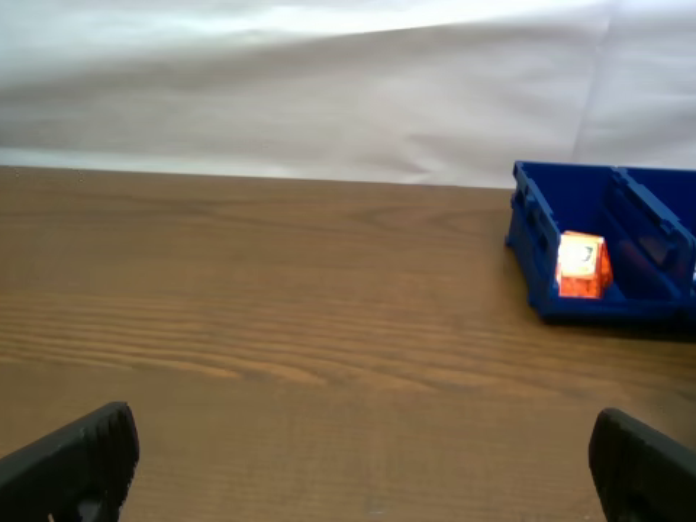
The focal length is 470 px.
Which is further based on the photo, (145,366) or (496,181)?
(496,181)

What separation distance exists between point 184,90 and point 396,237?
0.33 m

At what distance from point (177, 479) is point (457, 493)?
156 millimetres

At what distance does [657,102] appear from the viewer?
524mm

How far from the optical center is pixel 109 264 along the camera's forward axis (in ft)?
1.48

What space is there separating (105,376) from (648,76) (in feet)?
1.98

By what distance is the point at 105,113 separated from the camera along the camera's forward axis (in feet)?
2.01

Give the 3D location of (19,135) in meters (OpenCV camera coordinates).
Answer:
(-0.448, -0.171, 0.641)

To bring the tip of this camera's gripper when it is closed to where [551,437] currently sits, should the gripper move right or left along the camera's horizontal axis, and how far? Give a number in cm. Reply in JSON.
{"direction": "right", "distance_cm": 12.4}

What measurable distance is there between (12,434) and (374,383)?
230 mm

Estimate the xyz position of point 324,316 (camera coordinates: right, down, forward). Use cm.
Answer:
(-2.0, 4.6, 38.8)

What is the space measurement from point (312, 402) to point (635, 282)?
0.29m

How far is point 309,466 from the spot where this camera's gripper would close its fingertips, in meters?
0.20

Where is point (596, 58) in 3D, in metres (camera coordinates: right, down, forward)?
(0.271, -0.220, 0.505)

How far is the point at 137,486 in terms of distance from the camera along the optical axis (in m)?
0.26

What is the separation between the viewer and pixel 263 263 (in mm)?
455

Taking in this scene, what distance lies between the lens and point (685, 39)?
19.24 inches

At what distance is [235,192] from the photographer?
59.6 centimetres

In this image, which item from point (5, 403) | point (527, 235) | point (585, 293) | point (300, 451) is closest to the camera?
point (300, 451)

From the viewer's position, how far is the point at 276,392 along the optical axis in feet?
1.04

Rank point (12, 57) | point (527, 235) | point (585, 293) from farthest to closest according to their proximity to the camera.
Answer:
point (12, 57) > point (527, 235) > point (585, 293)

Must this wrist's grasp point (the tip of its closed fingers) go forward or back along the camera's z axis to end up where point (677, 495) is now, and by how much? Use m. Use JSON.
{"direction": "back", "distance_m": 0.031}

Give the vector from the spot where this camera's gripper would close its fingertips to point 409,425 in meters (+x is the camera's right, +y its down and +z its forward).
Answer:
(0.038, 0.068, 0.199)

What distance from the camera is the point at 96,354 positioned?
1.145 ft

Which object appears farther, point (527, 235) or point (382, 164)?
point (382, 164)

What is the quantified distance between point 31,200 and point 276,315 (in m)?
0.39

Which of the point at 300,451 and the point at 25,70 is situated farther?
the point at 25,70
